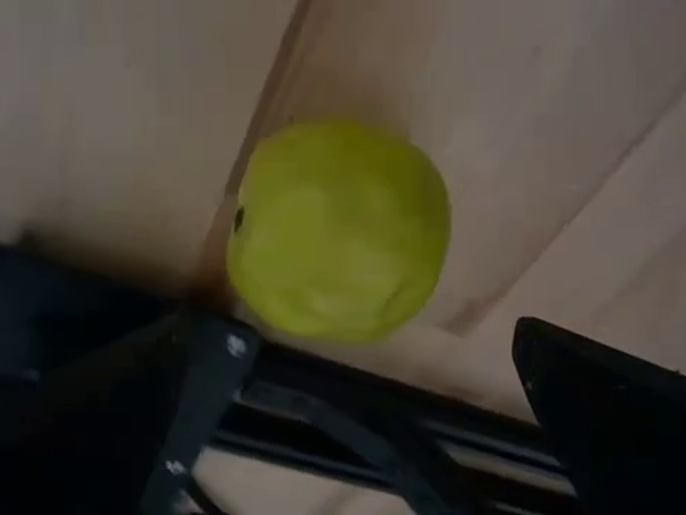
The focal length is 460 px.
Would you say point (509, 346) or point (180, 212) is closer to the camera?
point (180, 212)

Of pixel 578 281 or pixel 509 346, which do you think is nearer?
pixel 578 281

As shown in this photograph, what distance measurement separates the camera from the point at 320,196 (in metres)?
0.126

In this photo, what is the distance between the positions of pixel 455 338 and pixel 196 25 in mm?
183

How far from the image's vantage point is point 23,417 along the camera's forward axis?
58 millimetres

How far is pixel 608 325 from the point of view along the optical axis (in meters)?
0.240

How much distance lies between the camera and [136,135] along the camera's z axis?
17.1 centimetres

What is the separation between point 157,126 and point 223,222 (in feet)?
0.151

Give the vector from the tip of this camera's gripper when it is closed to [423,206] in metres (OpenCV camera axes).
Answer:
(0.019, -0.035, 0.024)

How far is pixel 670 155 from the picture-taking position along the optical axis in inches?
7.38

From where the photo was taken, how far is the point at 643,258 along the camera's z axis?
216mm

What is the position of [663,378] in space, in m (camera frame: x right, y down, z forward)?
(0.053, 0.020, 0.078)

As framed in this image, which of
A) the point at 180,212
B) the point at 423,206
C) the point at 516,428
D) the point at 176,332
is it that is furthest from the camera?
the point at 516,428

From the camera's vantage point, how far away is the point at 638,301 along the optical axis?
0.759ft

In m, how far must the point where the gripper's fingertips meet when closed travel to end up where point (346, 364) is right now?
0.142

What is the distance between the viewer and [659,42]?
163mm

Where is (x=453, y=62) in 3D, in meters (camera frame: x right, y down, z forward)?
(0.038, -0.068, 0.163)

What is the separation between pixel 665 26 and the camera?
16.0 centimetres

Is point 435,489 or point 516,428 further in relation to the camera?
point 516,428

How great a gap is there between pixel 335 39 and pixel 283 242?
0.075 metres

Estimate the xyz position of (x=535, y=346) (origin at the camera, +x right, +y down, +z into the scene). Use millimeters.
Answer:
(42, 20, 104)

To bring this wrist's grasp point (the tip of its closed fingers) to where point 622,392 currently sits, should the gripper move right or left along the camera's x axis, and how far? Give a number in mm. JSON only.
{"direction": "right", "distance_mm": 42}

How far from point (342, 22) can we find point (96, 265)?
0.147 m

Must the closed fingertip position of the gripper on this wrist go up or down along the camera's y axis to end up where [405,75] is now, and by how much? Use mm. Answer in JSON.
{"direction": "up", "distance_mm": 84}

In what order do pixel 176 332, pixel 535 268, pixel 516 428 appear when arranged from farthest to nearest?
pixel 516 428, pixel 535 268, pixel 176 332

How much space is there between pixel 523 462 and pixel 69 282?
0.264 m

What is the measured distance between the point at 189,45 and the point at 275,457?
21.3 cm
